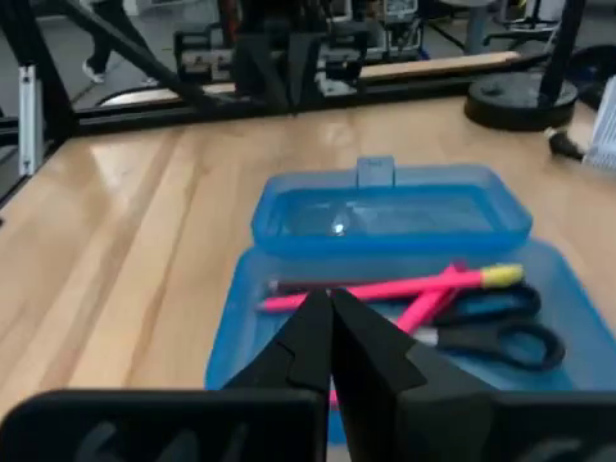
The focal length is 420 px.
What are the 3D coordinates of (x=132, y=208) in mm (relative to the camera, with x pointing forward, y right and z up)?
(425, -184, 24)

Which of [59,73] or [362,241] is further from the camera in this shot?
[59,73]

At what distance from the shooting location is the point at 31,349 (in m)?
0.29

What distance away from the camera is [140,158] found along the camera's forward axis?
0.52 m

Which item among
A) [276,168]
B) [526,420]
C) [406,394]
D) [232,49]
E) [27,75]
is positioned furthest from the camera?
[27,75]

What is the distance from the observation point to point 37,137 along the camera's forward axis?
0.53m

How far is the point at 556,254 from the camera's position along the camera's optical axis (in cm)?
26.6

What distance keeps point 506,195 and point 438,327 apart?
0.485ft

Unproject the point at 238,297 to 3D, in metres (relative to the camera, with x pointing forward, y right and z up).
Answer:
(0.281, -0.048, -0.045)

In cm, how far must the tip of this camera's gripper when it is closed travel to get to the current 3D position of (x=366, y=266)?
20.1

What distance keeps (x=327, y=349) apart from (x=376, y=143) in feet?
1.47

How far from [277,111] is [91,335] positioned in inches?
15.55

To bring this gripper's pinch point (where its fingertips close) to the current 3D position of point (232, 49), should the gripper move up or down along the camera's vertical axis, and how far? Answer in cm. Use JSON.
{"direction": "up", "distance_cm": 17.9}

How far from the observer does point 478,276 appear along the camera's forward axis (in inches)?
10.49

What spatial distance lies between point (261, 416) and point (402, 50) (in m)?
2.08

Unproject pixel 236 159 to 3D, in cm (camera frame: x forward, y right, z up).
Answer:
(49.2, -8.5, 8.5)

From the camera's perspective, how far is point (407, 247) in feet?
0.99

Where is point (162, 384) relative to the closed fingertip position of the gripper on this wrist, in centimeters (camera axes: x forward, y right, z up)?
(14.9, -9.8, -7.9)

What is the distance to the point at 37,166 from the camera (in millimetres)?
522

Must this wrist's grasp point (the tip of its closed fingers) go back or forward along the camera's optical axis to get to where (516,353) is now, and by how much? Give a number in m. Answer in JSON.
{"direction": "forward", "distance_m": 0.139}

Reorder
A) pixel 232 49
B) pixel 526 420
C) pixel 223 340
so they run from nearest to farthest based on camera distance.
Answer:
pixel 526 420 → pixel 223 340 → pixel 232 49

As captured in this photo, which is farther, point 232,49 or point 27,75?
point 27,75

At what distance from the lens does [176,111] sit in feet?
1.93

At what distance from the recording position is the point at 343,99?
582 mm

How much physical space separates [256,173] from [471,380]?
0.42 meters

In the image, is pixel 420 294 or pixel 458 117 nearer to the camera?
pixel 420 294

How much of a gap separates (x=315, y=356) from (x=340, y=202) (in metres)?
0.34
